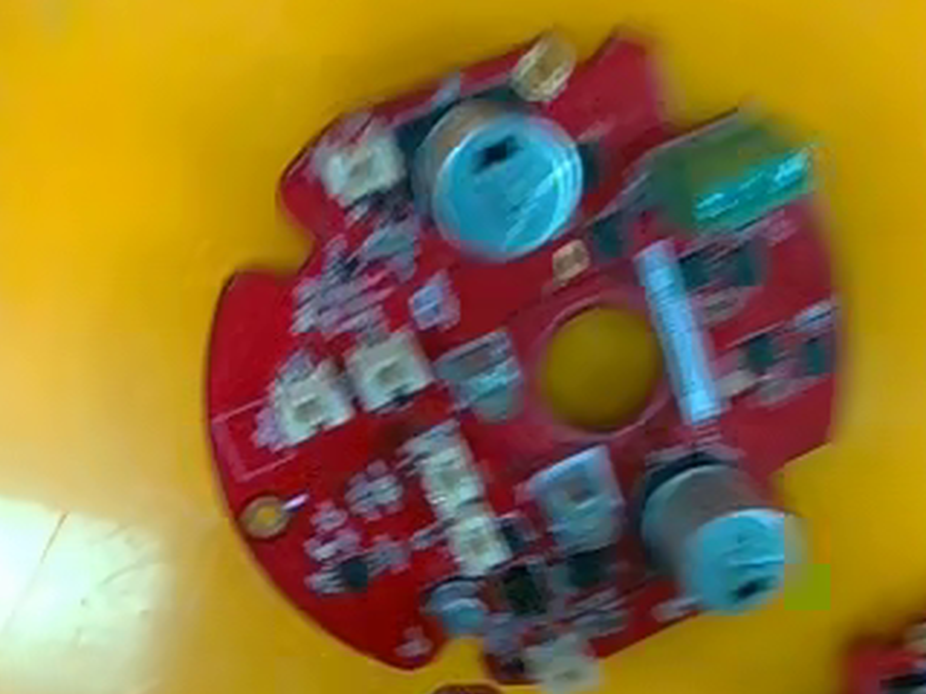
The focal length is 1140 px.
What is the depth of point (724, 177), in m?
0.14
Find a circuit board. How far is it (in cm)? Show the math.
Position in the image: (392, 438)
Edges: (520, 50), (520, 678)
Apparent size = 678 - 50 = 628 px
Actual size: about 9.1 cm
Depth = focal length * actual size / apparent size = 1140 * 9.1 / 628 = 16.5 cm
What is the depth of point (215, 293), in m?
0.16
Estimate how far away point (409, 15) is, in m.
0.15
